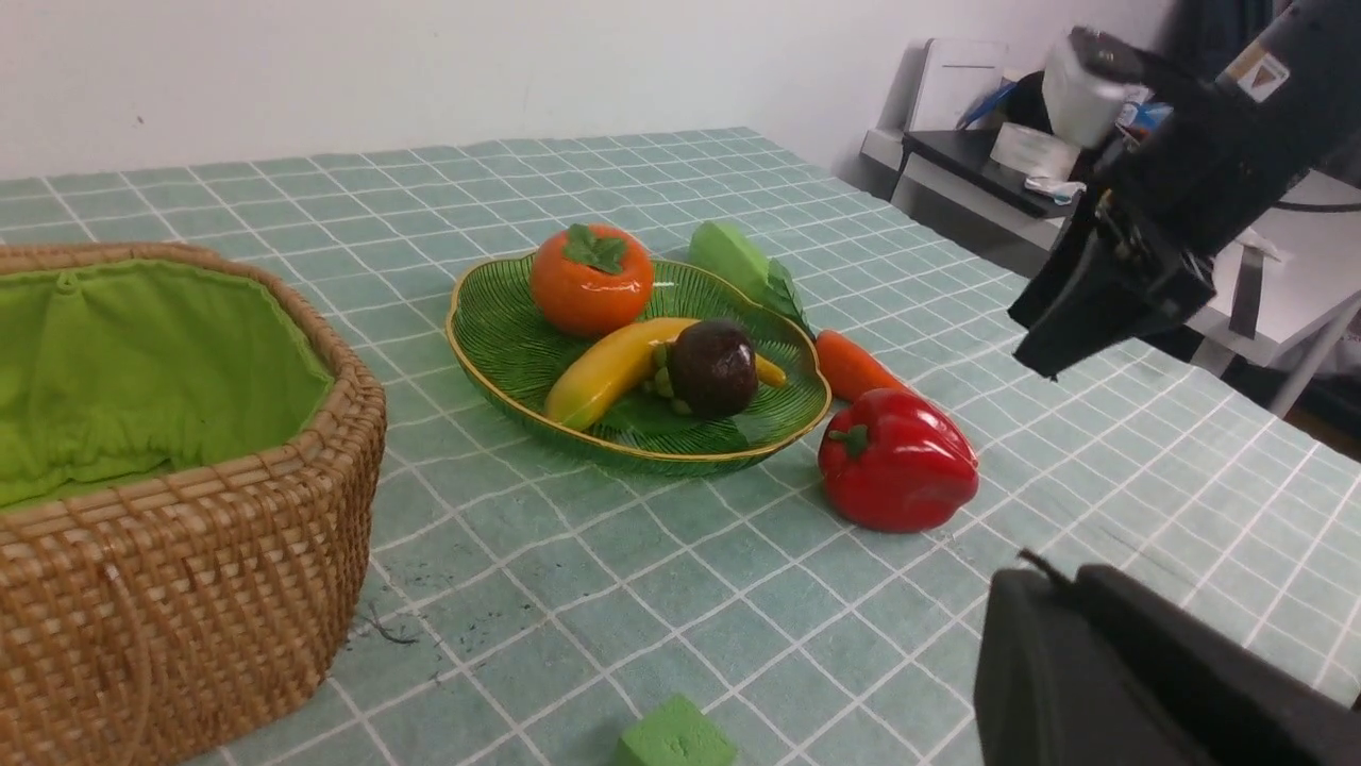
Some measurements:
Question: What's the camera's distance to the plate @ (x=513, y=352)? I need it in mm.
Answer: 616 millimeters

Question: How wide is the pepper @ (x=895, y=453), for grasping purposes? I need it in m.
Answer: 0.086 meters

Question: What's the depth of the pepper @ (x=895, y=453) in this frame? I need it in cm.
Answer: 55.4 centimeters

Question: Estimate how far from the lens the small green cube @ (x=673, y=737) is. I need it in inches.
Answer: 15.0 inches

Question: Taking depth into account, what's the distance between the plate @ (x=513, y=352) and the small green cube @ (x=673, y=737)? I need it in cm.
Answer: 30.5 centimeters

